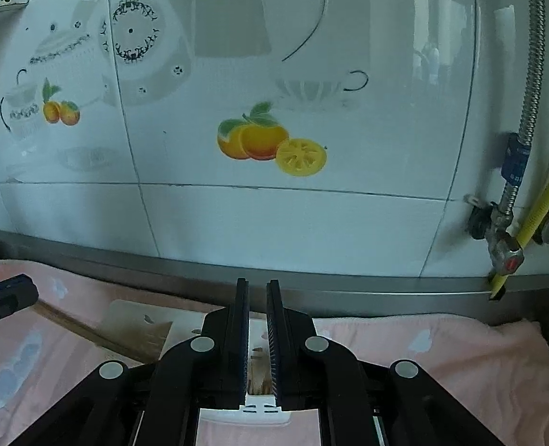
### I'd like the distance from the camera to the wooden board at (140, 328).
Roughly 0.266 m from the viewpoint.

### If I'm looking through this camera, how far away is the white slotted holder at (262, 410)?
Roughly 0.251 m from the viewpoint.

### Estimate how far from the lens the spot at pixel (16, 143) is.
0.280 m, roughly.

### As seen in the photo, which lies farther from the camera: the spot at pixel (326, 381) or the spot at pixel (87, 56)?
I think the spot at pixel (87, 56).

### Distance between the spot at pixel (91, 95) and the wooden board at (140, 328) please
Just about 0.249 m.

